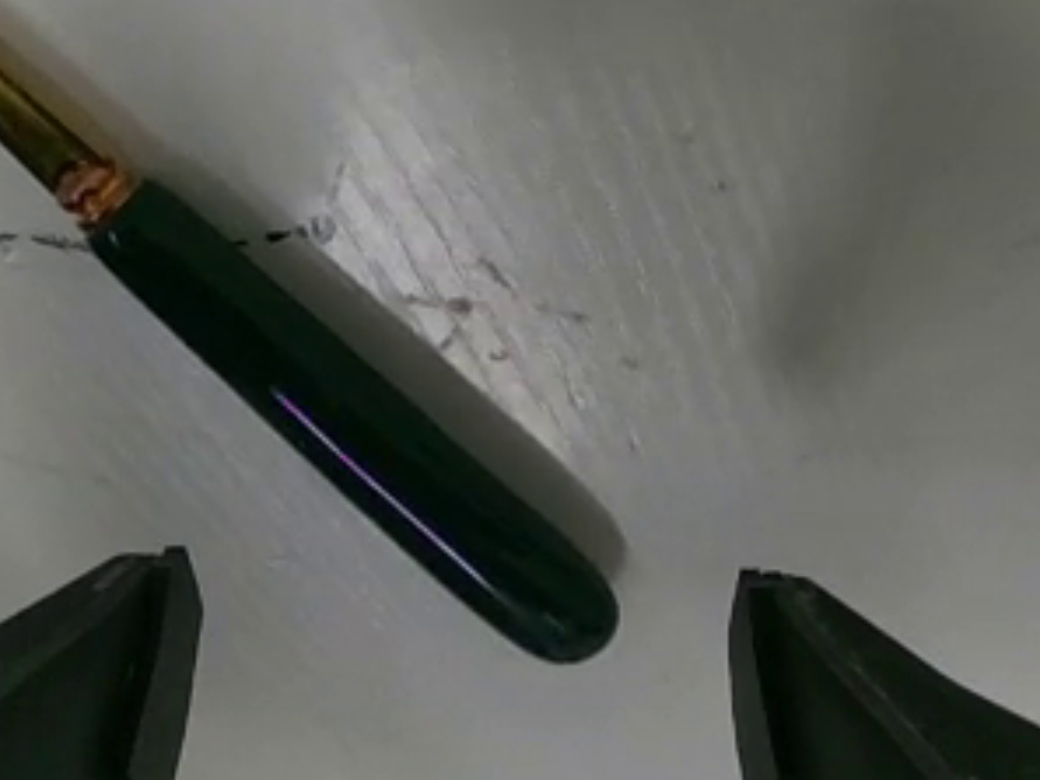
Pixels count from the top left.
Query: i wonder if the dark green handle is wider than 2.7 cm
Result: No
